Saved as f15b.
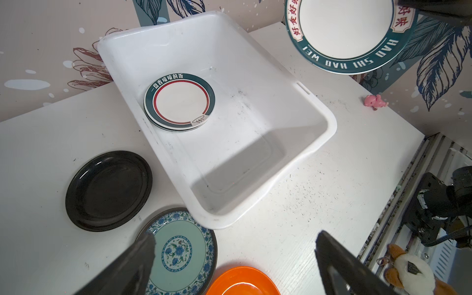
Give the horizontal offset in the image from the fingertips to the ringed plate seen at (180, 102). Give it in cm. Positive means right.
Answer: -14.3
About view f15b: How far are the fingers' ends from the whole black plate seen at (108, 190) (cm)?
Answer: 35.5
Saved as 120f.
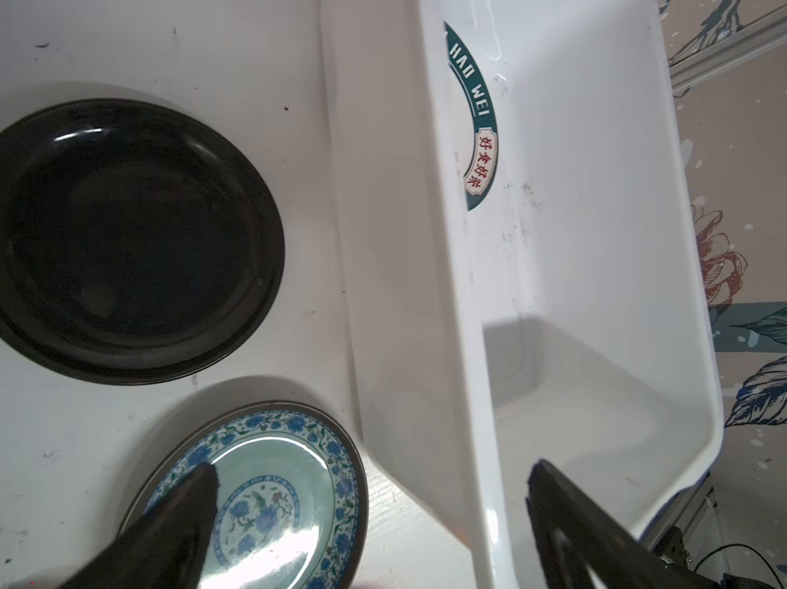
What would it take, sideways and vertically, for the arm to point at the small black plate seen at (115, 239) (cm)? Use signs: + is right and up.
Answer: [-14.1, 2.6]
